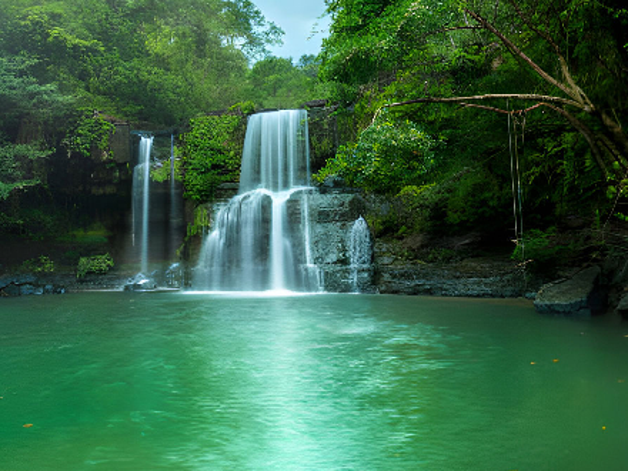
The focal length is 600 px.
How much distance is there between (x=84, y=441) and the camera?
4.71m

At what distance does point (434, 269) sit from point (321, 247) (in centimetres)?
409

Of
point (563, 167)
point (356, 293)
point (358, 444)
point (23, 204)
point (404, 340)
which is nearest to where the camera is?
point (358, 444)

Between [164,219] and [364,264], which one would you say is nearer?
[364,264]

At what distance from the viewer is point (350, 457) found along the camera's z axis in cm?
437

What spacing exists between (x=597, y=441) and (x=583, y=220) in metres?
10.9

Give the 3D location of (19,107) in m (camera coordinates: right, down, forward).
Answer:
(-10.55, -4.57, 20.88)

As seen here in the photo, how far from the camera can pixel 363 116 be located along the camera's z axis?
62.8 feet

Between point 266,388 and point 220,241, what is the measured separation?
14.5 m

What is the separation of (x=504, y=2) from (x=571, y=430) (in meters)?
6.94

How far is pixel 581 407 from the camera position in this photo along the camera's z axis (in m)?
5.50

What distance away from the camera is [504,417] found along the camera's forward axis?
5265 millimetres

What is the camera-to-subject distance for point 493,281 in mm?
15301

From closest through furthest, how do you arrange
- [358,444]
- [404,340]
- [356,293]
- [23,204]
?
1. [358,444]
2. [404,340]
3. [356,293]
4. [23,204]

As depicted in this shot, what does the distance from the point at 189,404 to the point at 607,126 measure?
564 centimetres

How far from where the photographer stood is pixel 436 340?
9331 millimetres

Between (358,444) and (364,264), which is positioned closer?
(358,444)

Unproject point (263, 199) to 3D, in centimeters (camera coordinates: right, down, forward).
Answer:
(-174, -124, 2033)

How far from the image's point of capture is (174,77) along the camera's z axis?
91.2 ft

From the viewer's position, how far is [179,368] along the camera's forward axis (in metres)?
7.60

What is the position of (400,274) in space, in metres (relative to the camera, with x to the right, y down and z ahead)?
(2.37, 1.08, 16.56)

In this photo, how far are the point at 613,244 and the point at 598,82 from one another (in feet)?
14.3

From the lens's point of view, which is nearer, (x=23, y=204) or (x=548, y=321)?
(x=548, y=321)
